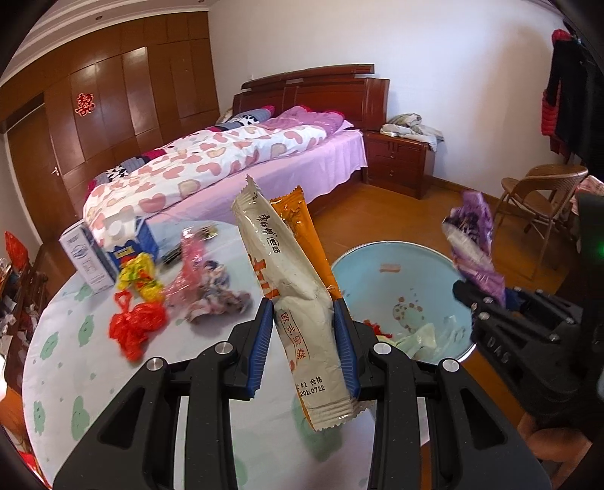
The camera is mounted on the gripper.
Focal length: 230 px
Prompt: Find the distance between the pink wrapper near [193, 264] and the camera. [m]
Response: Estimated at 0.287 meters.

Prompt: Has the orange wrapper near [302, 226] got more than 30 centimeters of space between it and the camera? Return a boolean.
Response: false

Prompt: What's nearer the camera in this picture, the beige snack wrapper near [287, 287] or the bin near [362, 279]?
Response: That's the beige snack wrapper.

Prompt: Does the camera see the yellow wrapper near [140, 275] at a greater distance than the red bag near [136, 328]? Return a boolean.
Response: true

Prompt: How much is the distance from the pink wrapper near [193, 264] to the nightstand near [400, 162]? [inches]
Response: About 69.5 inches, straight-line.

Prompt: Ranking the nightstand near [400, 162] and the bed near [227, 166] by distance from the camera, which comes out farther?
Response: Probably the nightstand.

